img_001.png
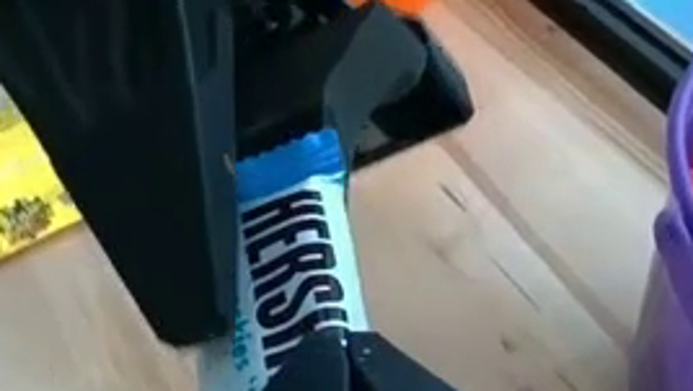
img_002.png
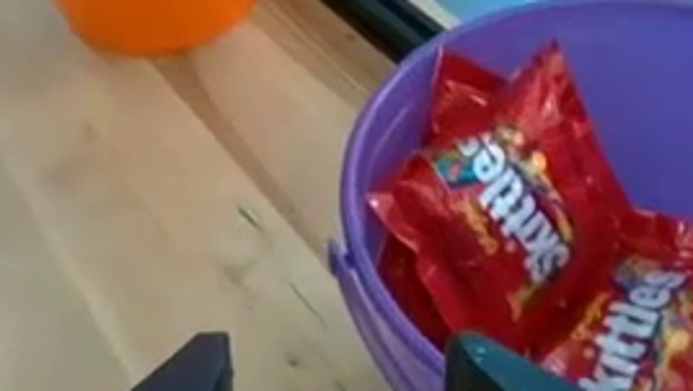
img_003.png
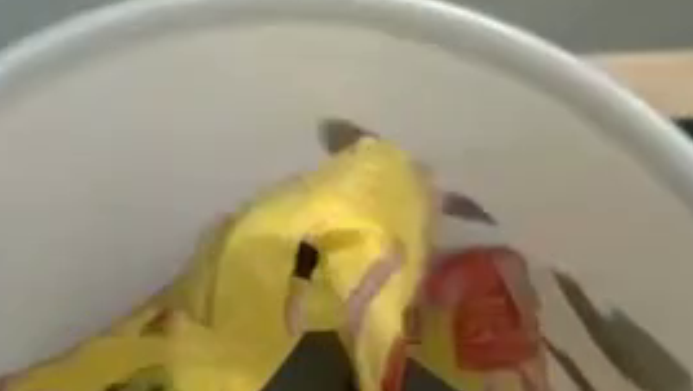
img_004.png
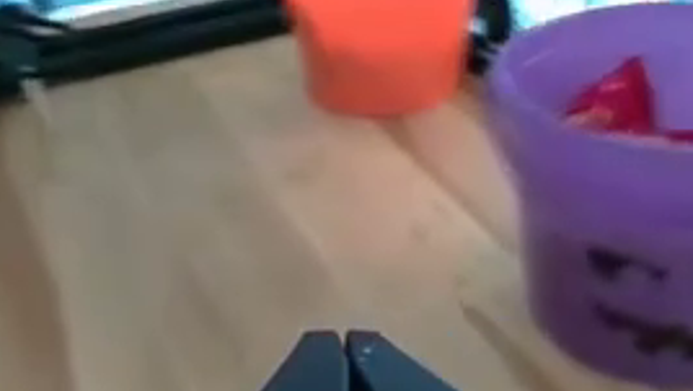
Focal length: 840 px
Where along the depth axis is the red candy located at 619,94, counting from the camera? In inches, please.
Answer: 15.2 in
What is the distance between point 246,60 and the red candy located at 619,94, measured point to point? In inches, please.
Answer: 14.8 in
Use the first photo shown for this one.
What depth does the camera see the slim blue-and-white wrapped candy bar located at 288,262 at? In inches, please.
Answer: 4.8 in
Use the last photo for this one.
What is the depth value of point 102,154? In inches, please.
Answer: 22.3 in
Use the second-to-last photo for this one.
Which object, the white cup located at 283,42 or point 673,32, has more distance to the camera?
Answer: point 673,32
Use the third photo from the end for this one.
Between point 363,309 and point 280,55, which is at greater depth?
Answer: point 280,55
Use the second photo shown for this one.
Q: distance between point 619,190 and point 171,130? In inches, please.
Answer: 8.3 in
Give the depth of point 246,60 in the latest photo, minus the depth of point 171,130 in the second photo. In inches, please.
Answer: 12.0 in
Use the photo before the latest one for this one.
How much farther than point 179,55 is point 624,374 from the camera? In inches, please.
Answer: 0.8 in
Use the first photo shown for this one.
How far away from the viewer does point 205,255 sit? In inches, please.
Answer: 4.6 in
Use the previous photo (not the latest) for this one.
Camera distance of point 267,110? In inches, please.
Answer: 5.1 in
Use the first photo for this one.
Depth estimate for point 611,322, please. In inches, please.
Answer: 12.5 in
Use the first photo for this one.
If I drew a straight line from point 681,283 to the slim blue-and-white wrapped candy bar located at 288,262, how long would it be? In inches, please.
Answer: 4.7 in
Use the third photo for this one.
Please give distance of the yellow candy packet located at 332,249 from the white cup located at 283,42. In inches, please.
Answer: 1.2 in
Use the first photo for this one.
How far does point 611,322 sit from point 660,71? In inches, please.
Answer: 5.1 in
